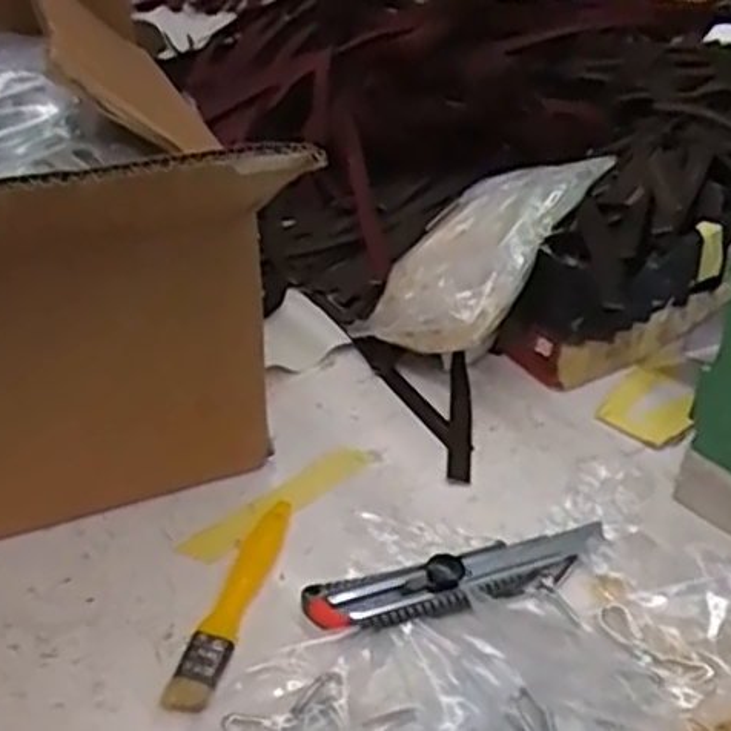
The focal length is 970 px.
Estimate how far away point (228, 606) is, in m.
0.537
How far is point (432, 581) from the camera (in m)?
0.537
